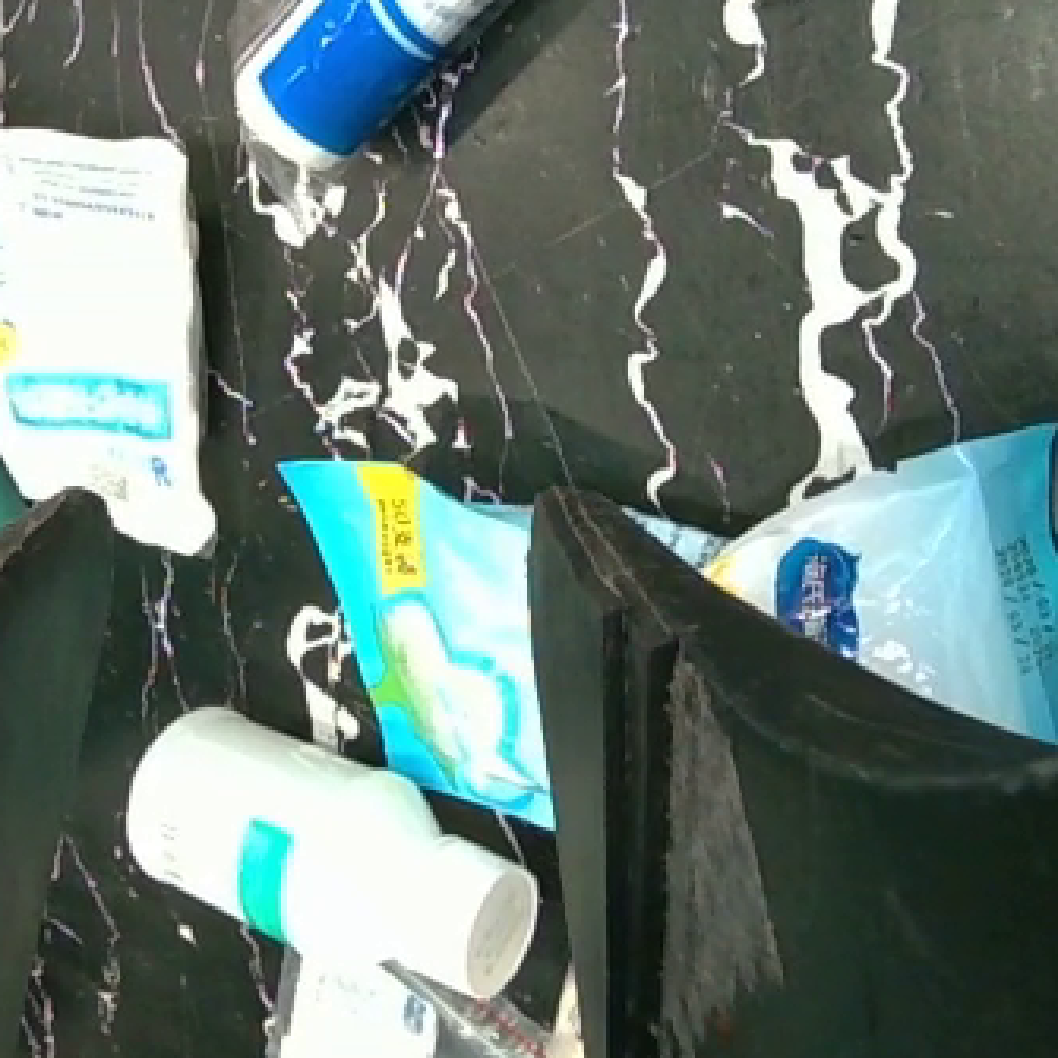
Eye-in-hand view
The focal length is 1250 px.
(1) Is the white pill bottle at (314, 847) more than 21mm wide?
1. Yes
2. No
Solution: 1.
(2) If the white pill bottle stays put, which way does the blue packet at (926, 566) go to reach it, right or left?
1. right
2. left
Solution: 2.
(3) I need the image direction: is the white pill bottle up or down from the blue packet in this shot?
1. down
2. up
Solution: 1.
